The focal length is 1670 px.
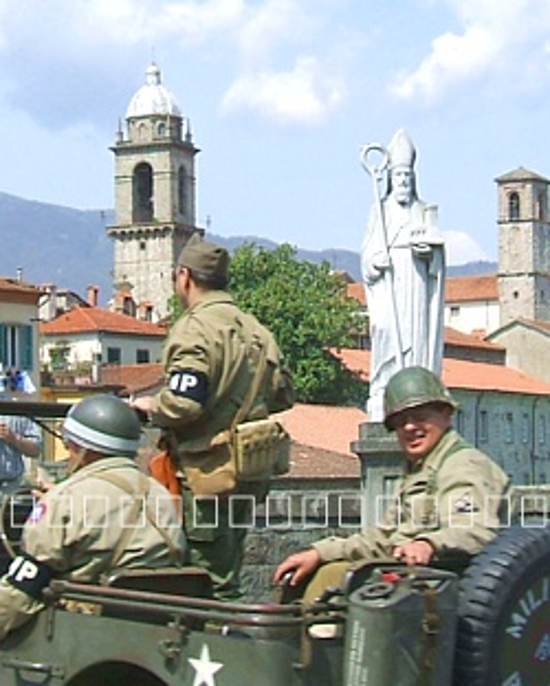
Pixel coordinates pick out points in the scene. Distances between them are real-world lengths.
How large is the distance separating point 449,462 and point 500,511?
0.96 feet

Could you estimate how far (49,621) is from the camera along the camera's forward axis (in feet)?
18.5

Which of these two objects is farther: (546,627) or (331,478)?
(331,478)

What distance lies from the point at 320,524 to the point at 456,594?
7.98 metres

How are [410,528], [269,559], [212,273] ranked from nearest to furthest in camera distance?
1. [410,528]
2. [212,273]
3. [269,559]

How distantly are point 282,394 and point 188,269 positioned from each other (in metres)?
0.67

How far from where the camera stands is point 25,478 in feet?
23.7

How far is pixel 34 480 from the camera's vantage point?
7289 millimetres

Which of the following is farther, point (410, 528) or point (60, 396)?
point (60, 396)

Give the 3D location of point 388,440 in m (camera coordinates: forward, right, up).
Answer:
(13.58, 0.92, -0.80)

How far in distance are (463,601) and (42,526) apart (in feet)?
4.84

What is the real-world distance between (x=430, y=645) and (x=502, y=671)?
0.35 metres

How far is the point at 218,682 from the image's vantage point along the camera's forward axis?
5090 millimetres

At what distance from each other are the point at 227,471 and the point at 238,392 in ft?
1.08

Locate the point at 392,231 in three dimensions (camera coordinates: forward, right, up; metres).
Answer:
(16.66, 1.16, 1.09)

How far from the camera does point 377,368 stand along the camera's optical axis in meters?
16.5

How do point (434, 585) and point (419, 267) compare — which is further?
point (419, 267)

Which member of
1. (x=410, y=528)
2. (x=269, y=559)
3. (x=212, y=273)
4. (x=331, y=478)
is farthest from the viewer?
(x=331, y=478)

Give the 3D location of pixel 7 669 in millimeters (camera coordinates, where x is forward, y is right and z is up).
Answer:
(5787, -941, -1150)

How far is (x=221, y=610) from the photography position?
513cm

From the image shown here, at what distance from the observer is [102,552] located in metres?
5.71

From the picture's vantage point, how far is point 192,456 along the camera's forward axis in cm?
680

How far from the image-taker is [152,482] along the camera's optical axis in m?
5.97
